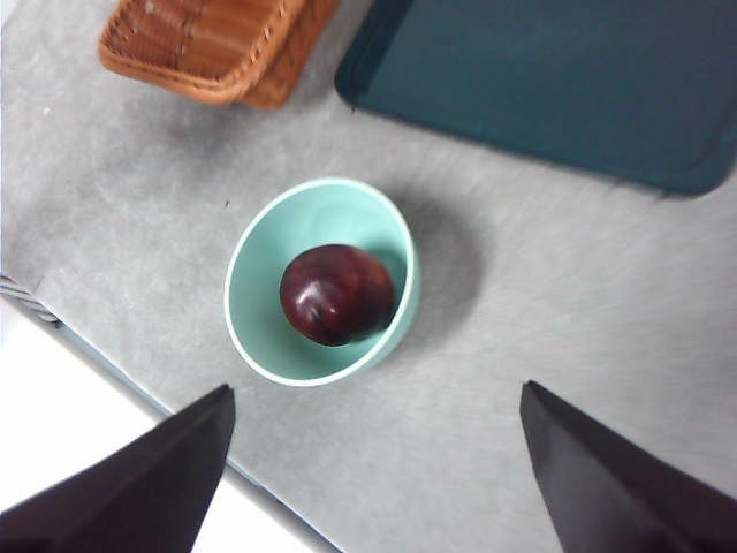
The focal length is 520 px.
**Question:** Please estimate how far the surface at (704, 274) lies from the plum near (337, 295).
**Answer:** 18.6 cm.

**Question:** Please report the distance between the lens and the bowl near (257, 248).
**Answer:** 31.8 cm.

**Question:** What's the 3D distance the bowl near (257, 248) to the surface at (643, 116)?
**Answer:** 23.6 cm.

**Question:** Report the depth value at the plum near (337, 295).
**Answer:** 27.8 cm.

